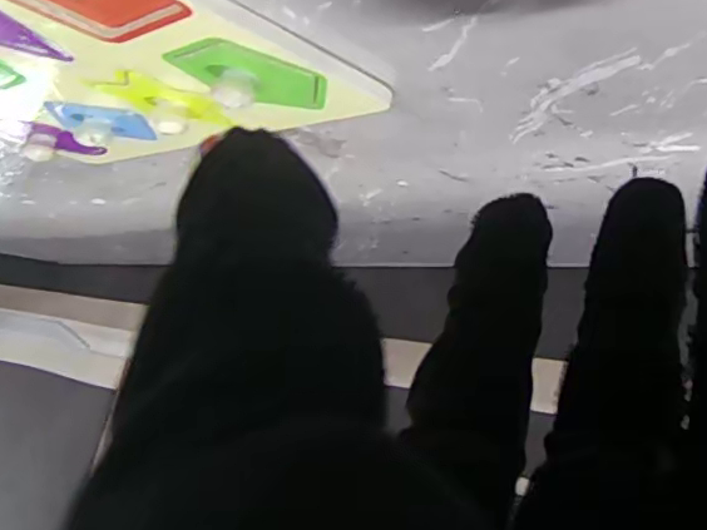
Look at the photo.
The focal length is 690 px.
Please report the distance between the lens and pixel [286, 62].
It's about 21.1 cm away.

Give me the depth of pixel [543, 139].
That's 24.7 cm.

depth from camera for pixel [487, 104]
22.5 cm or so.

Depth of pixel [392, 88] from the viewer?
It's 22.7 cm away.

